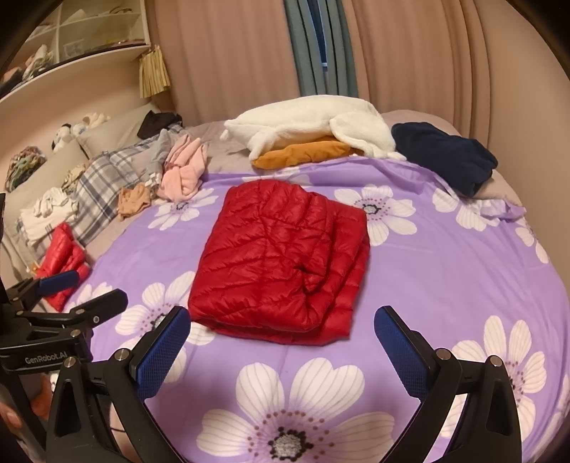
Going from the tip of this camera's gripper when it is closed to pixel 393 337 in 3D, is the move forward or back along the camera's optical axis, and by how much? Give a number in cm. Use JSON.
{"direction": "back", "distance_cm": 4.0}

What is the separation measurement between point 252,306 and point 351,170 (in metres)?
0.465

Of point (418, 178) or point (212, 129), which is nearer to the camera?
point (418, 178)

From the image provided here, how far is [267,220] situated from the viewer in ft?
1.002

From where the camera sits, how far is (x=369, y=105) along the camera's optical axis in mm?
622

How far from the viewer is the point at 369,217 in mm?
460

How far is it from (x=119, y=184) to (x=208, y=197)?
514 millimetres

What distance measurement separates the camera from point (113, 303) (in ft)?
0.384

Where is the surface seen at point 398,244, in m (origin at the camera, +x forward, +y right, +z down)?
(0.387, 0.221, 0.004)

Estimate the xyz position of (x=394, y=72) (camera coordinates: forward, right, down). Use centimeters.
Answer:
(81.6, 59.6, -91.5)

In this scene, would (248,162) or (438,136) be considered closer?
(438,136)

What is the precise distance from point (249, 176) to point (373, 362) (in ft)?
1.985

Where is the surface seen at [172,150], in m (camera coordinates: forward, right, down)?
(0.697, -0.416, -0.341)

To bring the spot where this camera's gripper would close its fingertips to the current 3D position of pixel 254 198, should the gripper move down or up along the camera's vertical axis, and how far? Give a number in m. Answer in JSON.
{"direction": "up", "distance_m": 0.102}

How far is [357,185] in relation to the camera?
1.852 feet

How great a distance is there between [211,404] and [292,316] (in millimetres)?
171

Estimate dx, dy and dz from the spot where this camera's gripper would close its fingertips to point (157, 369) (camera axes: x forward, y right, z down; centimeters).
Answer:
(-5.7, -5.5, 1.8)

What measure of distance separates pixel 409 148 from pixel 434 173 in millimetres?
108

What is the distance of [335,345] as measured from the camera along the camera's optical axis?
27.0cm

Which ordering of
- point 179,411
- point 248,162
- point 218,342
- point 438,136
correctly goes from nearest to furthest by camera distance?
point 179,411, point 218,342, point 438,136, point 248,162

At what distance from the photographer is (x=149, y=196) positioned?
2.488ft

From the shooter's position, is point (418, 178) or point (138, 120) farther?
point (138, 120)

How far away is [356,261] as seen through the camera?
0.309 metres

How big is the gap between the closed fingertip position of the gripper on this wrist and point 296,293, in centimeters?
11.5

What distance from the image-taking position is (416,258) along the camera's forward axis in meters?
0.351

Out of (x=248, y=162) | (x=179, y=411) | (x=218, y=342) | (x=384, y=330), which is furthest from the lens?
(x=248, y=162)

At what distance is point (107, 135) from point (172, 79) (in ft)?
2.064
